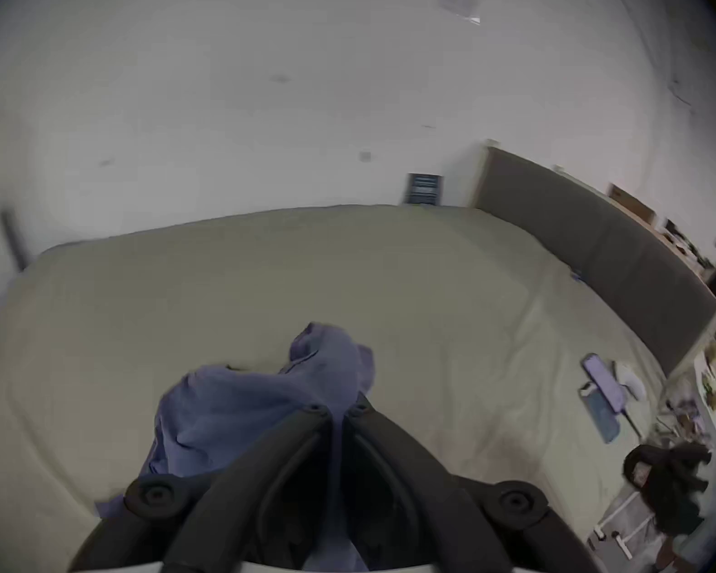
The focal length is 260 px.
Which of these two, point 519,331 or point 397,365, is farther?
point 519,331

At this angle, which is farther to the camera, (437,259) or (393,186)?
(393,186)

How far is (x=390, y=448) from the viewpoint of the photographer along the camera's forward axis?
7.0 cm

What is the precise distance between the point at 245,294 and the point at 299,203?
549 millimetres

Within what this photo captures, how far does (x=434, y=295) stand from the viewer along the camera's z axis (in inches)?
22.25

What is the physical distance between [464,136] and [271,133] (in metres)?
0.842

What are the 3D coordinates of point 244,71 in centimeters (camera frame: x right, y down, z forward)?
(-34.8, -68.6, 57.2)

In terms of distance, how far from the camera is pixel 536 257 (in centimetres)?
74.3

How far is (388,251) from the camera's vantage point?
2.291 ft

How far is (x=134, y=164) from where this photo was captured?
1.924 ft

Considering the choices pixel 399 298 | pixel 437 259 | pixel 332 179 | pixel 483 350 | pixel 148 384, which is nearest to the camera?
pixel 148 384

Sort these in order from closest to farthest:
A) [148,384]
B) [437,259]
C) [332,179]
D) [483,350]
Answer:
[148,384], [483,350], [437,259], [332,179]

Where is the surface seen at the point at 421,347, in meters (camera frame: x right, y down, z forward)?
(0.113, 0.109, 0.445)

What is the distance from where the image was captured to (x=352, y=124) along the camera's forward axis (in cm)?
81.9

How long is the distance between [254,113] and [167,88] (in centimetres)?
32.2

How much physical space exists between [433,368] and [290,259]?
417 mm

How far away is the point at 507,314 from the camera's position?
0.536 metres

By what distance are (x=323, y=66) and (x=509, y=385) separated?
1023 mm

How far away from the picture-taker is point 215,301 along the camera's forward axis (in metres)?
0.469

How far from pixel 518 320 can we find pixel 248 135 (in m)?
0.954

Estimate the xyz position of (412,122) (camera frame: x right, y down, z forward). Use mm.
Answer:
(225, -653, 885)

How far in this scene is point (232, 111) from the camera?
640 mm

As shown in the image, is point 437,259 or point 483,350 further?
point 437,259
